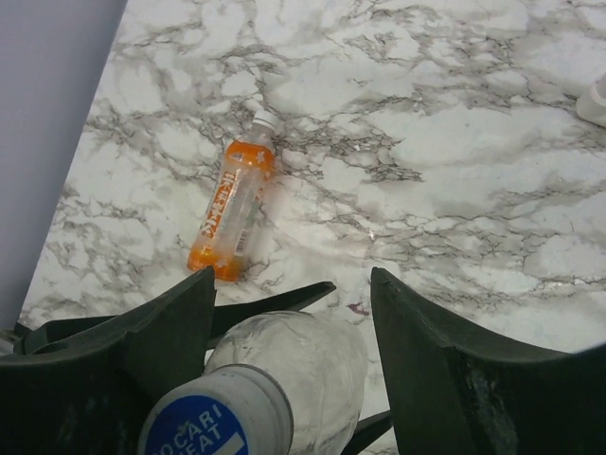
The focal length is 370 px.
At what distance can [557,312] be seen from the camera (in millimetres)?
381

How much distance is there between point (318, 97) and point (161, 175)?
0.260m

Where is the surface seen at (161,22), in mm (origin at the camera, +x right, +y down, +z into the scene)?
(-236, -338, 598)

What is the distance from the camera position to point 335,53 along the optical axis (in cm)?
49.7

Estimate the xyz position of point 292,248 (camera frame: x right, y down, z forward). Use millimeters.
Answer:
(-18, 24, 478)

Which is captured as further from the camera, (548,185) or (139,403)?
(548,185)

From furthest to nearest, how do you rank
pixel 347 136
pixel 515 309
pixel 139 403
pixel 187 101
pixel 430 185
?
pixel 187 101
pixel 347 136
pixel 430 185
pixel 515 309
pixel 139 403

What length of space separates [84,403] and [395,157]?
1.424 feet

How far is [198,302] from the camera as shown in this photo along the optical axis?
125mm

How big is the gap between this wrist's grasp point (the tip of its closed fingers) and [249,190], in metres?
0.314

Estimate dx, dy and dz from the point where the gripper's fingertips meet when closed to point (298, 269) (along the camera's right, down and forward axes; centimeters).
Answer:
(-0.3, 3.0, 32.3)

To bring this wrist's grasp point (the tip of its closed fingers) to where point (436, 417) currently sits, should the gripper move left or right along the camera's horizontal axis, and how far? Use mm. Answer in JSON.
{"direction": "right", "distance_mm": 32}

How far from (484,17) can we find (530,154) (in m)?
0.180

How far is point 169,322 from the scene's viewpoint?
10.0 centimetres

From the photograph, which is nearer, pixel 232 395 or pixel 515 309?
pixel 232 395

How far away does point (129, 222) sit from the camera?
0.562 m

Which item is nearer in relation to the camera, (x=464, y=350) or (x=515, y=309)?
(x=464, y=350)

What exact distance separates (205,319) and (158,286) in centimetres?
43.8

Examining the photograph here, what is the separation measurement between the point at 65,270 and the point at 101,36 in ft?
1.344

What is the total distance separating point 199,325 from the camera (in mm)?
126

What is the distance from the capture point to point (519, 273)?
0.396 meters

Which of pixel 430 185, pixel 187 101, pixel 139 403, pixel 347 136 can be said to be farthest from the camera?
pixel 187 101

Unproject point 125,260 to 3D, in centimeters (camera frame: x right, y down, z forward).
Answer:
(-27.2, 4.5, 55.5)

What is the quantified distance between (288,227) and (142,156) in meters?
0.269

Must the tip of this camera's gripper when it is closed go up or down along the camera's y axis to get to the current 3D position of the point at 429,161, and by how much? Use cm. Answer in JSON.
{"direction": "up", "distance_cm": 10.1}

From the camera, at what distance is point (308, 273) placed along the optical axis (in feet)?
1.534

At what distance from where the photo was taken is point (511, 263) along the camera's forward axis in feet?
1.312
